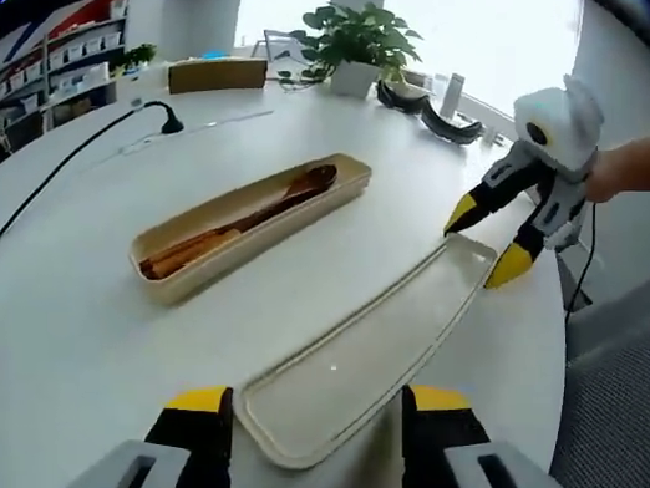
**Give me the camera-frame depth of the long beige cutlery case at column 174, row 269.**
approximately 5.9 in

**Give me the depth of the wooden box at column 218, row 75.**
approximately 24.6 in

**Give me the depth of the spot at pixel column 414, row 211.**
approximately 10.8 in

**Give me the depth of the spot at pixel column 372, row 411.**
approximately 4.4 in

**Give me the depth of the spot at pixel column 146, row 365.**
approximately 4.3 in

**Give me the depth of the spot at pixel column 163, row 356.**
approximately 4.6 in

